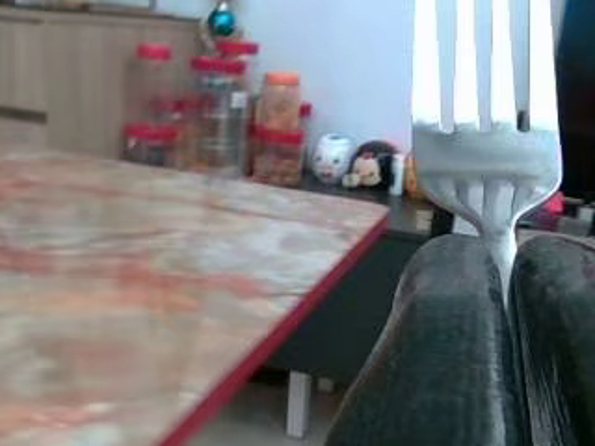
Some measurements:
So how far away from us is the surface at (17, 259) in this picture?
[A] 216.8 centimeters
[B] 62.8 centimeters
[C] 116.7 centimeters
B
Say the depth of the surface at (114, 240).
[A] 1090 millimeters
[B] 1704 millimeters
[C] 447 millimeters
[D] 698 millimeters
D
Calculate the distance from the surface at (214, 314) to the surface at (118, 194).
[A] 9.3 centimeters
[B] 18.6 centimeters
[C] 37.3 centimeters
C
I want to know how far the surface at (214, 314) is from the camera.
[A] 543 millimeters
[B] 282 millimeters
A
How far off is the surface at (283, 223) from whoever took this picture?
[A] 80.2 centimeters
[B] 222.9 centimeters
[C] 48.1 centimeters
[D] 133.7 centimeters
A
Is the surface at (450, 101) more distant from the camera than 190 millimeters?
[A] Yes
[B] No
B
